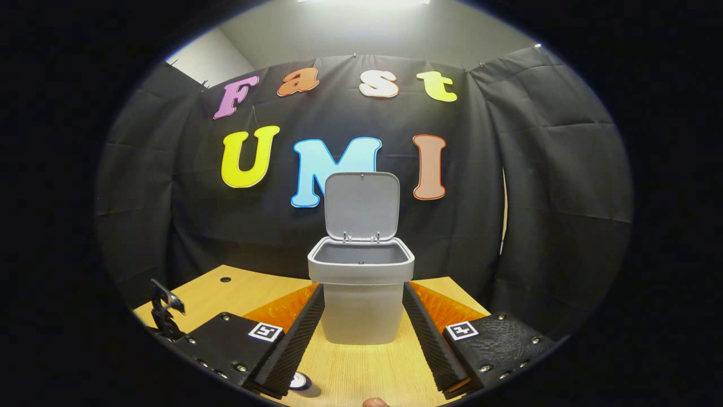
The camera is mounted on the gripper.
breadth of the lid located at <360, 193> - 19.0 centimetres
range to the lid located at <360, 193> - 44.8 centimetres
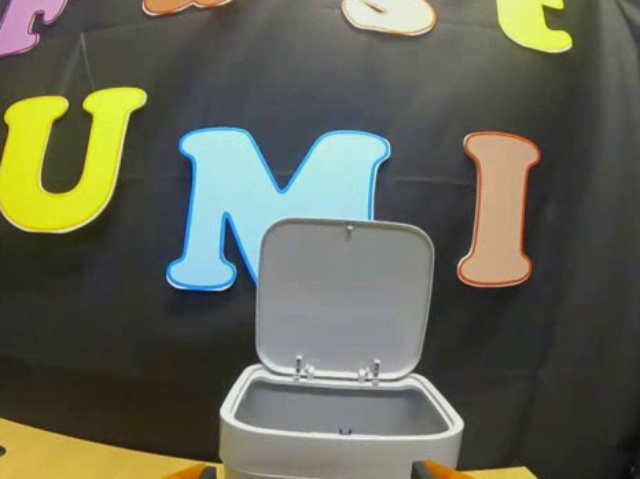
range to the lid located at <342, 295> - 47.5 centimetres
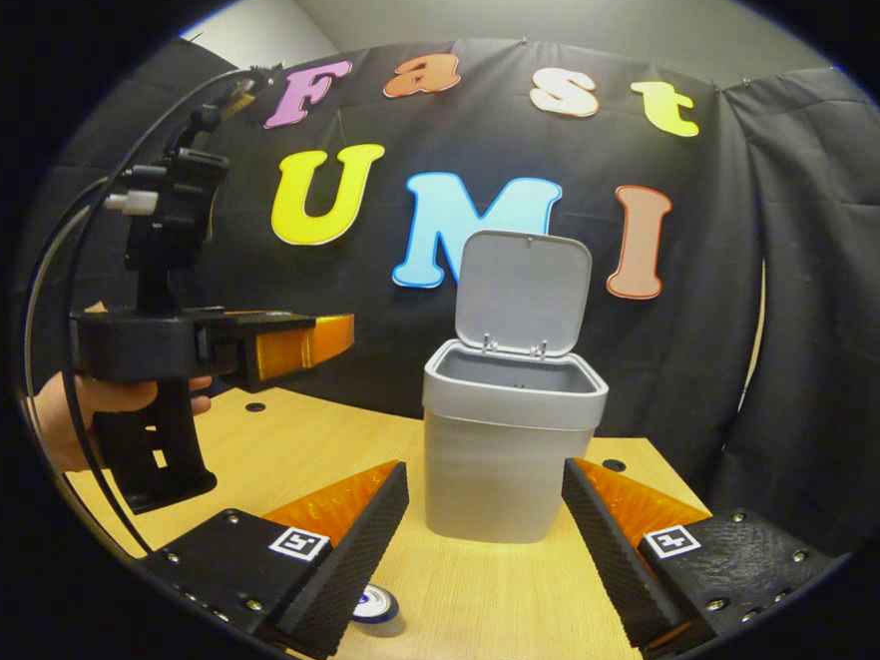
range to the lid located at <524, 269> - 44.5 centimetres
